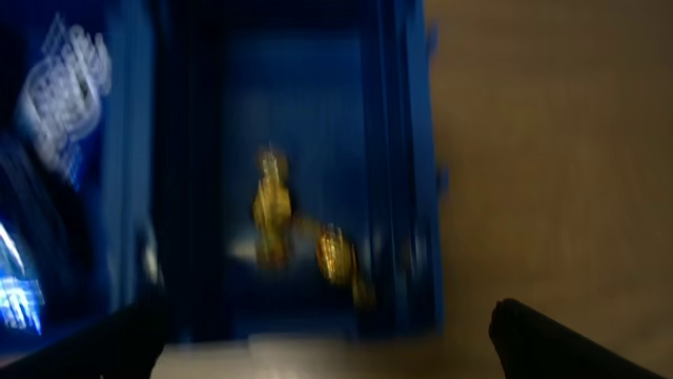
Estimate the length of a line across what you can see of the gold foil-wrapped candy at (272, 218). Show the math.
True size: about 6.1 cm
Opposite edges: (272, 152), (272, 266)
Size in the image = 266 - 152 = 114 px
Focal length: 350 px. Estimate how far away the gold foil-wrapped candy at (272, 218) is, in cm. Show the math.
Depth = focal length * true size / size in the image = 350 * 6.1 / 114 = 18.7 cm
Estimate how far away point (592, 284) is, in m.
0.203
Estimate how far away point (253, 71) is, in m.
0.194
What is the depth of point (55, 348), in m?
0.064
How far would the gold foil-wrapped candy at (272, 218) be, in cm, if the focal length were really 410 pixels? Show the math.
Depth = focal length * true size / size in the image = 410 * 6.1 / 114 = 21.9 cm
